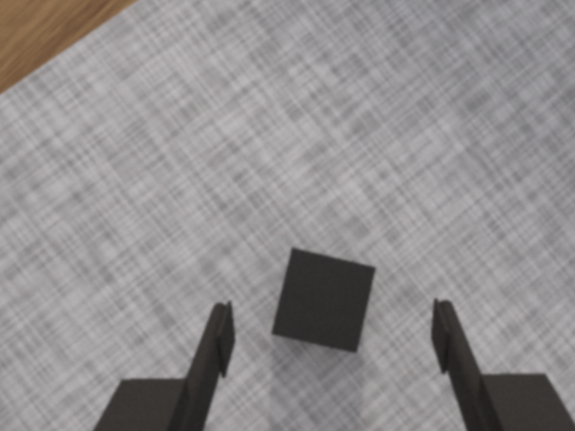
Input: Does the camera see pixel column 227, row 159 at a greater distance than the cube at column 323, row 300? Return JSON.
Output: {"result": true}
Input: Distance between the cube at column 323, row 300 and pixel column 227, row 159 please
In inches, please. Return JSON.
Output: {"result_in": 4.3}
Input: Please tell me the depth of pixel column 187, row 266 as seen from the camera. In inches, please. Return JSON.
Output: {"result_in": 11.9}
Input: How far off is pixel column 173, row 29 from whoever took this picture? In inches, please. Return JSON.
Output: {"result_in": 12.4}
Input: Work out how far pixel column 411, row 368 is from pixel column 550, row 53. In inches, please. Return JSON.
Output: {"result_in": 8.9}
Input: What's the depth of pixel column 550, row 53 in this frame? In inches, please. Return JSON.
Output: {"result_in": 12.3}
